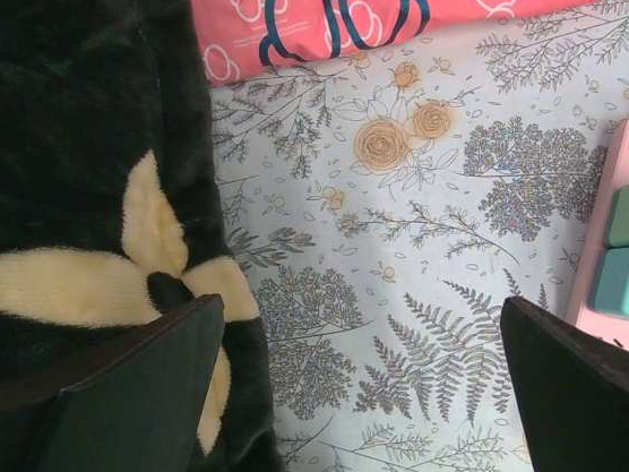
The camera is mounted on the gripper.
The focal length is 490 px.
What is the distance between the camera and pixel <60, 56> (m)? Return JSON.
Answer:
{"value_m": 0.231}
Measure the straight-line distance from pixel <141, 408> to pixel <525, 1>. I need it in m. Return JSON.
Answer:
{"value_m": 0.342}
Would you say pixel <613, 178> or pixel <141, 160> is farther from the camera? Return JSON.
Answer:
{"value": "pixel <613, 178>"}
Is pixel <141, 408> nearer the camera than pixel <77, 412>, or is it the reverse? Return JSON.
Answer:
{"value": "pixel <77, 412>"}
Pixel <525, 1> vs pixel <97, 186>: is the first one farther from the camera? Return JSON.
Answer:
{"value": true}
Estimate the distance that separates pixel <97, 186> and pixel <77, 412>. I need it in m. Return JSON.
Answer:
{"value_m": 0.165}
